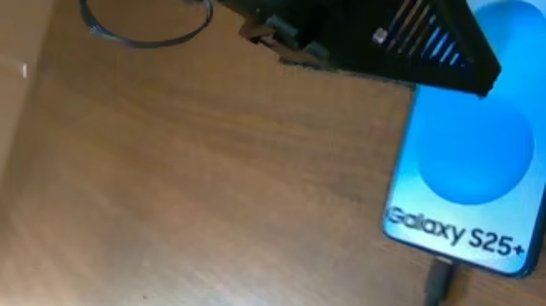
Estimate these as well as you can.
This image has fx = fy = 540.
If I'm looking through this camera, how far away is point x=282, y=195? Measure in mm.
Somewhere near 383 mm.
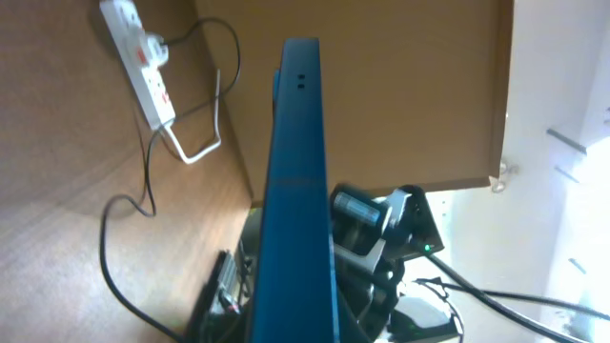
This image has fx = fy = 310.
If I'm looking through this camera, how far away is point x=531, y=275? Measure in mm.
Somewhere near 3332 mm.
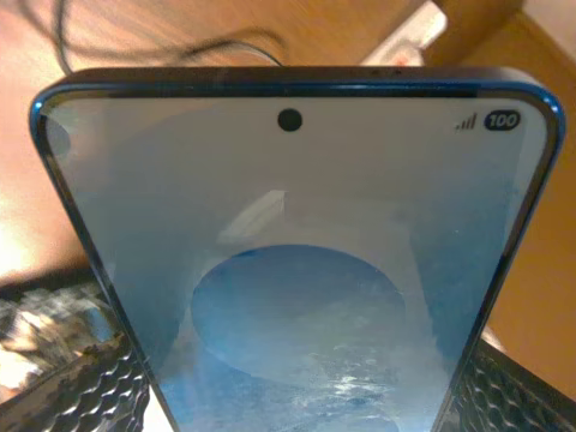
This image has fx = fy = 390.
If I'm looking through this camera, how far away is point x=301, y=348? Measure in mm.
Somewhere near 83 mm.
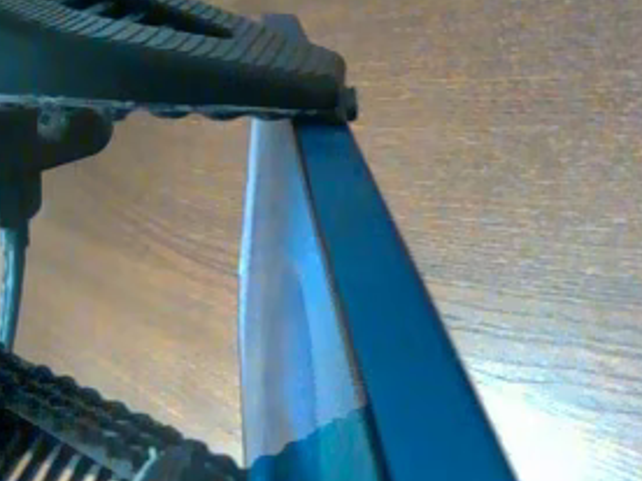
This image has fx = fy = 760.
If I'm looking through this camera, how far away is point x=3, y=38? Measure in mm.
Somewhere near 75 mm.
